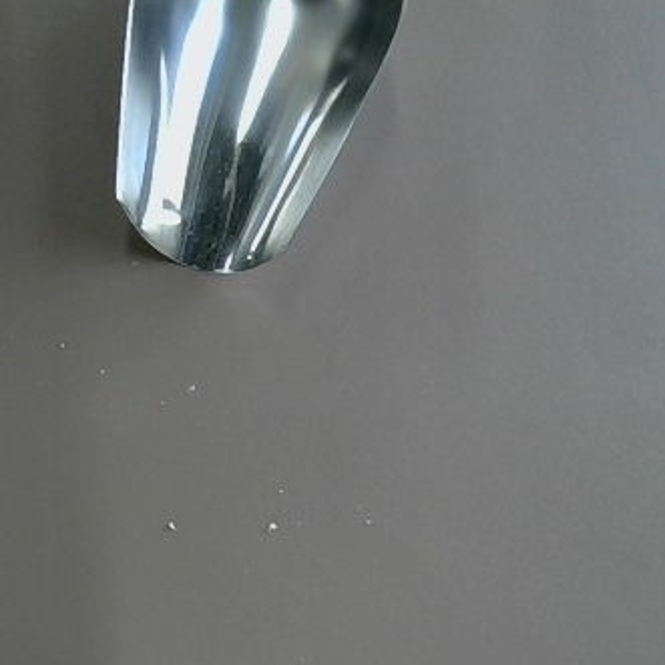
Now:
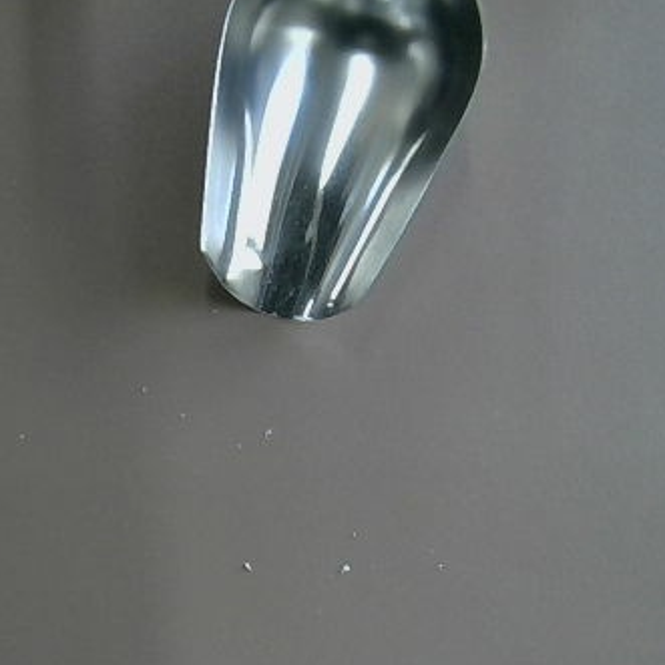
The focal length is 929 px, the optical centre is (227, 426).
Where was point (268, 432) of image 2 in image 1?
[191, 389]
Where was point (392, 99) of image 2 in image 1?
[314, 42]
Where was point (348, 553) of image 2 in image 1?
[275, 510]
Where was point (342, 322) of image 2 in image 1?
[265, 273]
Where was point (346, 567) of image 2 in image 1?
[273, 525]
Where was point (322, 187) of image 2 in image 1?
[241, 136]
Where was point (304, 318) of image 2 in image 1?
[225, 270]
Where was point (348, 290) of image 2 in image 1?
[268, 241]
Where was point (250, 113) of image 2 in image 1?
[165, 58]
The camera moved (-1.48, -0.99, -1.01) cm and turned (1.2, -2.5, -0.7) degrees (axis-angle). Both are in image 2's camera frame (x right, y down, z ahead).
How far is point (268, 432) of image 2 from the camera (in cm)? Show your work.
Match in image 1: (191, 389)
Lens distortion: small
With the camera's turn undone = (191, 389) rotated by (-1.2, 2.5, 0.7) degrees = (232, 408)
Shift in x = 232 - 268 = -36 px
Pixels from centre = 232 - 227 = 5 px
Depth = (focal length * move right - pixels from centre * move ahead) / shift = (929 * (-1.48) - 5 * (-1.01)) / (-36) = (-1374.92 - (-5.05)) / (-36) = -1369.87 / (-36) = 38.1 cm
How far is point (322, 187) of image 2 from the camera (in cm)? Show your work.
Match in image 1: (241, 136)
Lens distortion: small
With the camera's turn undone = (241, 136) rotated by (-1.2, 2.5, 0.7) degrees = (285, 157)
Shift in x = 285 - 322 = -37 px
Pixels from centre = 285 - 227 = 58 px
Depth = (focal length * move right - pixels from centre * move ahead) / shift = (929 * (-1.48) - 58 * (-1.01)) / (-37) = (-1374.92 - (-58.58)) / (-37) = -1316.34 / (-37) = 35.6 cm
